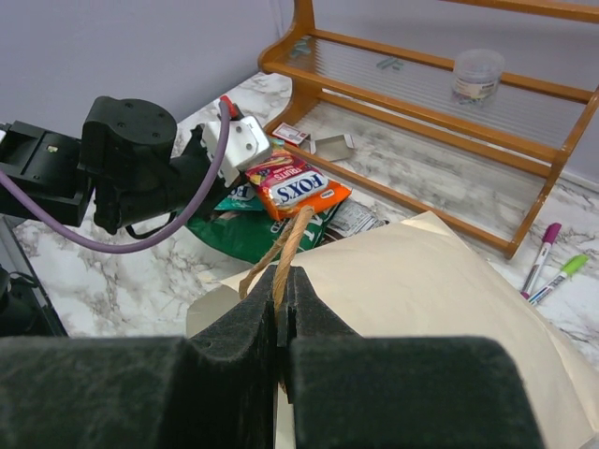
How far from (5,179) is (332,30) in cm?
65.8

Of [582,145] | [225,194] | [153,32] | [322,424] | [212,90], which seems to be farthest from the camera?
[212,90]

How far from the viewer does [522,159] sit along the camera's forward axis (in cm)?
60.3

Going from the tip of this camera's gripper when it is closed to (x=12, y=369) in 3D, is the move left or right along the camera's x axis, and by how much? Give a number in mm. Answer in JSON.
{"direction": "left", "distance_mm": 19}

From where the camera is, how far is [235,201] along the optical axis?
527 mm

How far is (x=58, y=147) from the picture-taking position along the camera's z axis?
328mm

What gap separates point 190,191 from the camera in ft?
1.249

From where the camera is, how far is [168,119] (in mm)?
327

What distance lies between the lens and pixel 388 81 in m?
0.560

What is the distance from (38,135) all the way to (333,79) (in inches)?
16.04

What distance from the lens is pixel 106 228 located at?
36.2 centimetres

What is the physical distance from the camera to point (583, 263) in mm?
489

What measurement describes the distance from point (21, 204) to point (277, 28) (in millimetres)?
809

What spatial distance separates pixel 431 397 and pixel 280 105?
33.70 inches

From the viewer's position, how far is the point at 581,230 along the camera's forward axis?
0.527 metres

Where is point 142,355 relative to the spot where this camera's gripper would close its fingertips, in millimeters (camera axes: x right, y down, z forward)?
(-8, -7, -116)

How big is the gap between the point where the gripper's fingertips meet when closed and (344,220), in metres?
0.406

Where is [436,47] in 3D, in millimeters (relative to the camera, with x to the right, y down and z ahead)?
(225, -298, 608)

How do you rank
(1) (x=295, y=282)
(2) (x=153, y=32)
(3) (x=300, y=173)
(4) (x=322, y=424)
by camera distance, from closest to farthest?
(4) (x=322, y=424)
(1) (x=295, y=282)
(3) (x=300, y=173)
(2) (x=153, y=32)

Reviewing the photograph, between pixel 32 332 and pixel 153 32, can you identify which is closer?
pixel 32 332

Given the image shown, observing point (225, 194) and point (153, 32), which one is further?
point (153, 32)

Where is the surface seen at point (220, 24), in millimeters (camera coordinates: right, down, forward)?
(-184, -460, 834)

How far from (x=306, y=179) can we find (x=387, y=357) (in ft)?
1.553

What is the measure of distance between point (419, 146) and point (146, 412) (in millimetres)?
711

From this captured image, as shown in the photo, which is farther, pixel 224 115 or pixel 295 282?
pixel 224 115

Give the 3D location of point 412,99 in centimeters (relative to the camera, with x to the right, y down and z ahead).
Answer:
(15.9, -18.1, 52.4)

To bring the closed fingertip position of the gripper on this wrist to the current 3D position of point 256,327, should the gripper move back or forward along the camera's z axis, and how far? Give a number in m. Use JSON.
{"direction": "back", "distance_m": 0.066}
